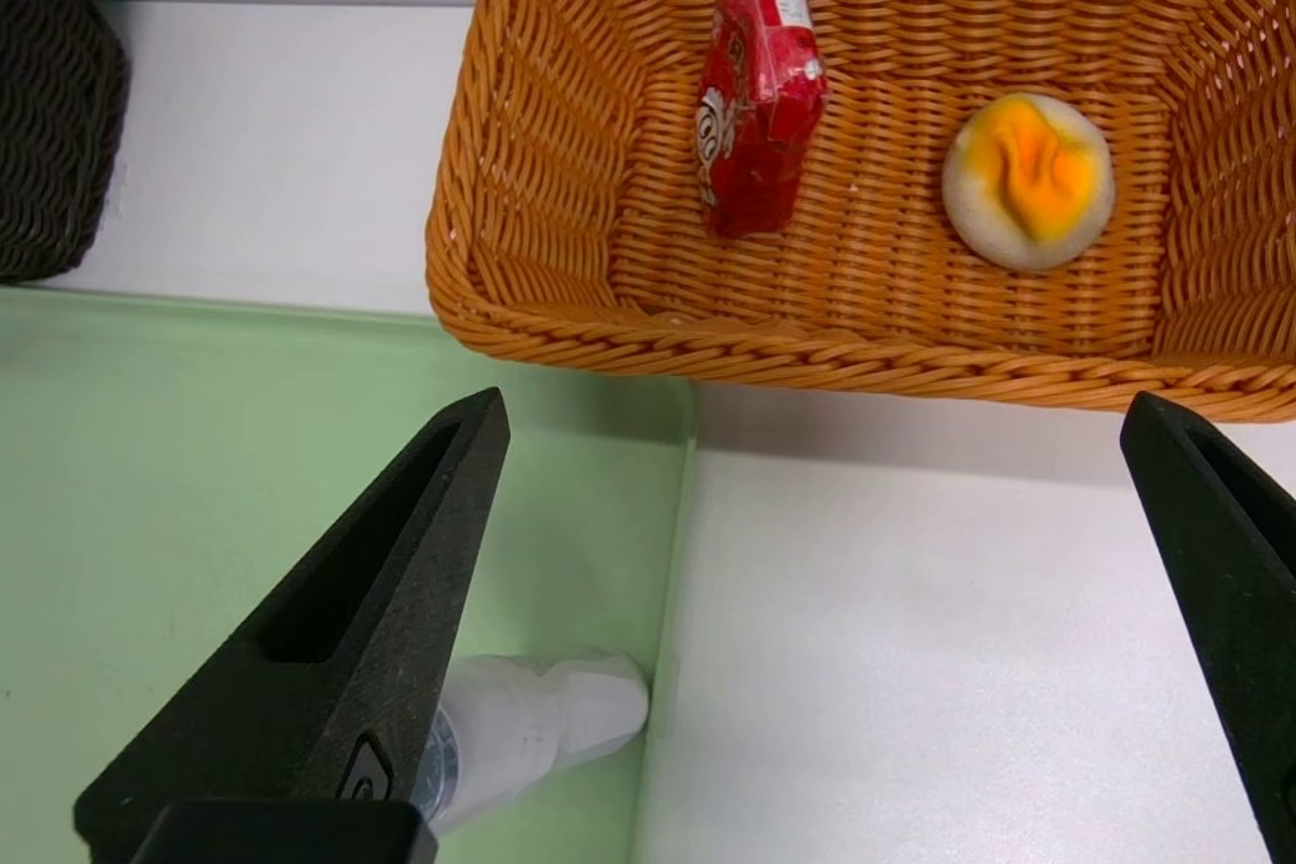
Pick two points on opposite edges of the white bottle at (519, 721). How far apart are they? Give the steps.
True size ≈ 3.5 cm
Edge pixels: (488, 656), (544, 774)
Size in pixels = √((544 - 488)² + (774 - 656)²) = 131 px
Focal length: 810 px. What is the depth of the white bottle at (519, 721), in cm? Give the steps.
Distance from the camera = focal length × true size / size in pixels = 810 × 3.5 / 131 = 21.6 cm
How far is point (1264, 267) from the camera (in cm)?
26.4
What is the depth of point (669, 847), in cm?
30.5
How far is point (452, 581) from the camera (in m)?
0.096
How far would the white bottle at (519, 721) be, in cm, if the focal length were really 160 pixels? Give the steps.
Distance from the camera = focal length × true size / size in pixels = 160 × 3.5 / 131 = 4.3 cm
